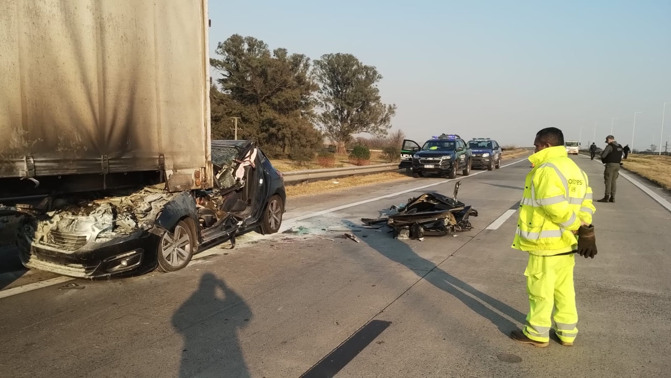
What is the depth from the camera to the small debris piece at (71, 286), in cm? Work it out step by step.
Opposite edges: (61, 286), (85, 287)
Actual size parallel to the image plane ≈ 27.6 cm
Size in pixels = √((85 − 61)² + (287 − 286)²) = 24 px
Focal length ≈ 480 px
Depth = focal length × actual size ÷ size in pixels = 480 × 27.6 ÷ 24 = 552.0 cm
